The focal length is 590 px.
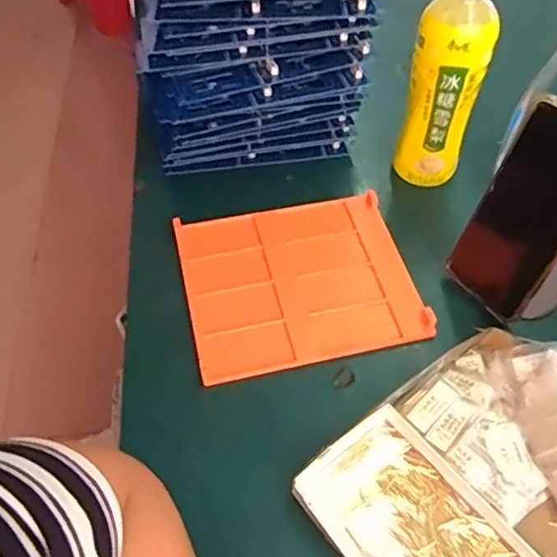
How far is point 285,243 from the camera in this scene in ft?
1.778

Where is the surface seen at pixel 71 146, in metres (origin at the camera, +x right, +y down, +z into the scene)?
(-0.683, -0.433, 1.977)

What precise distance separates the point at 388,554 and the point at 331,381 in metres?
0.131

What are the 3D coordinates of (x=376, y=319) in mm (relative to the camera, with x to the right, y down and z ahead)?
(83, 35, 489)

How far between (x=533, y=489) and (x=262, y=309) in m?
0.245

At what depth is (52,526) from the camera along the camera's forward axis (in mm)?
235

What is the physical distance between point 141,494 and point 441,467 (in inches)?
8.51

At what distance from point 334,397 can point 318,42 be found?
31.0 centimetres

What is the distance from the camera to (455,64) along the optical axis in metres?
0.485

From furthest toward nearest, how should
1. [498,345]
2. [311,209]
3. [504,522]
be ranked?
[311,209], [498,345], [504,522]

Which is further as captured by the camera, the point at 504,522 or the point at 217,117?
the point at 217,117

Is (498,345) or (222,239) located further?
(222,239)

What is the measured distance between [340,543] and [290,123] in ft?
1.276

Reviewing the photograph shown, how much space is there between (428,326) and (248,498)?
0.199 meters

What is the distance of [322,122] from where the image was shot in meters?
0.596

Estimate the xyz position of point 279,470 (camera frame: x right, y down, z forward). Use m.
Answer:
(0.001, 0.137, 0.416)

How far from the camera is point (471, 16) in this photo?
1.551 ft

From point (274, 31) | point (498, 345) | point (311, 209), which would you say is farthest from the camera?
point (311, 209)

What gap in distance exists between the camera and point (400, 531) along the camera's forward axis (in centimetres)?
38.5

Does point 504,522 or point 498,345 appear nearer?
point 504,522

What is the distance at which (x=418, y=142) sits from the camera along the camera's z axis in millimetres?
562

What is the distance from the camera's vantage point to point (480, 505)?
39.1 centimetres

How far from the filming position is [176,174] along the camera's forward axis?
603 mm
